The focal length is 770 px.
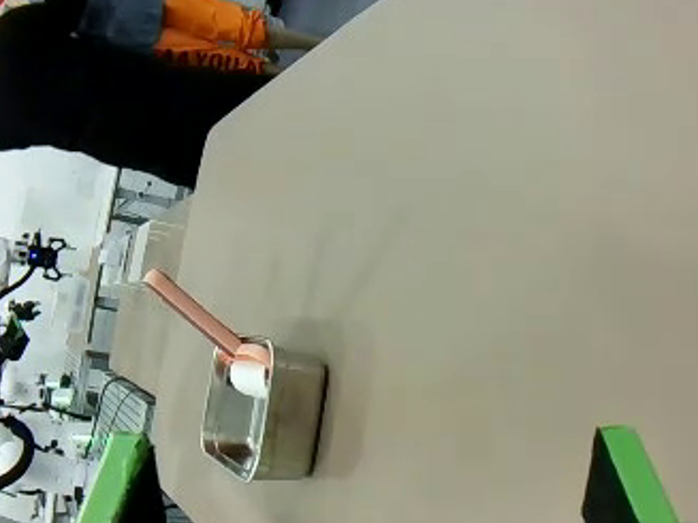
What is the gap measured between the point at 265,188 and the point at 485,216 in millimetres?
490

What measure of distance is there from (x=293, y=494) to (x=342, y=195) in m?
0.281

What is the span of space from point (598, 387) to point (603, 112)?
15.6 cm

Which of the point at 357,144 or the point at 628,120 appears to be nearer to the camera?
the point at 628,120

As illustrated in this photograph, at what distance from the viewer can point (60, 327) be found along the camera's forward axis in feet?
15.142

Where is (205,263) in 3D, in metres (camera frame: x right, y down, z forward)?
(-0.210, 0.004, 1.128)

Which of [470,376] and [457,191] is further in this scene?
[457,191]

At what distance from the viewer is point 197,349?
1.071 m

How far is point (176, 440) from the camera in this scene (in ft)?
3.606

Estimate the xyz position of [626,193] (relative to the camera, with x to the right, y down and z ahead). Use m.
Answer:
(0.146, -0.036, 0.390)

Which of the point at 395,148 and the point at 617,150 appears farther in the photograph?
the point at 395,148

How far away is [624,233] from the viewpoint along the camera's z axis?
386mm

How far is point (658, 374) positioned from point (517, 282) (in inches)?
5.19

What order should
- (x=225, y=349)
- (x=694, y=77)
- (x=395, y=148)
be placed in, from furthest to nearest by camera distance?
(x=225, y=349) > (x=395, y=148) > (x=694, y=77)

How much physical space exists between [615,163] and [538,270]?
0.080 m

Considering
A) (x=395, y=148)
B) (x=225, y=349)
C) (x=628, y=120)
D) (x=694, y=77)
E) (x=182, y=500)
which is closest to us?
(x=694, y=77)

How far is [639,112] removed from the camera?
392 mm

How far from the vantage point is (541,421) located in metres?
0.414

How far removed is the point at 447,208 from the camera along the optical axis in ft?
1.812

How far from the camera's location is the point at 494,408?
45.5 cm

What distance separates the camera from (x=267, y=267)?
2.883 ft

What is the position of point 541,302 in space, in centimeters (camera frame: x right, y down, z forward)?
(11.0, 2.4, 43.5)

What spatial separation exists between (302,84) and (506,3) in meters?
0.419
